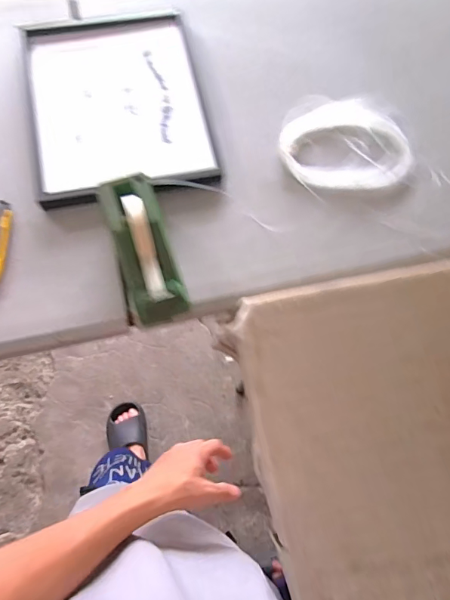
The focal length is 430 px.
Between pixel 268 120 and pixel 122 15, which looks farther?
pixel 122 15

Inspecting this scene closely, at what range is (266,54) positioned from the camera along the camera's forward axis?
2.850ft

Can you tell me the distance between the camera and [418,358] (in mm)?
654

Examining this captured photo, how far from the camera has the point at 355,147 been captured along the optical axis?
76.1 centimetres

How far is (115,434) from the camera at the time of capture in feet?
4.155

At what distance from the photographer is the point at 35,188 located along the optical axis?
70.5cm

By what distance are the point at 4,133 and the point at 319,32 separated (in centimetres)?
63.7

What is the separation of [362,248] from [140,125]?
0.437 meters

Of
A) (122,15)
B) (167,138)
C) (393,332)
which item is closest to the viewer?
(393,332)

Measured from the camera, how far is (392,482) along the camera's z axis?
0.600m

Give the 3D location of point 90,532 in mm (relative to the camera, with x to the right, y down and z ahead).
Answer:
(-116, 201, 368)

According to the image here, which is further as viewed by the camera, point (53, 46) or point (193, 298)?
point (53, 46)

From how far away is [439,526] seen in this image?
0.577m

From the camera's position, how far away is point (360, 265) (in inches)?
29.18

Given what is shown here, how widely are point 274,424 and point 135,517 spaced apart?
0.252 metres

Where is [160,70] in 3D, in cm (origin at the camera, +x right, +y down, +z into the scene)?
(-11.7, -41.3, 79.4)

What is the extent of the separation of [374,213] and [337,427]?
14.02 inches

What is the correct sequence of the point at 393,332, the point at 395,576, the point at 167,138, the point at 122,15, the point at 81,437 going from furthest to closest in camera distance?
1. the point at 81,437
2. the point at 122,15
3. the point at 167,138
4. the point at 393,332
5. the point at 395,576

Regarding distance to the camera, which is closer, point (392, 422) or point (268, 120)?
point (392, 422)

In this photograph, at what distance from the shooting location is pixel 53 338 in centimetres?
63.7

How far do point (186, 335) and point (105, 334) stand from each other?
0.768 m

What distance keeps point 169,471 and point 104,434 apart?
0.947 m

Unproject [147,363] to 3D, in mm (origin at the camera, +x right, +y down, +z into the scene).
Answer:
(-251, 205, 1396)
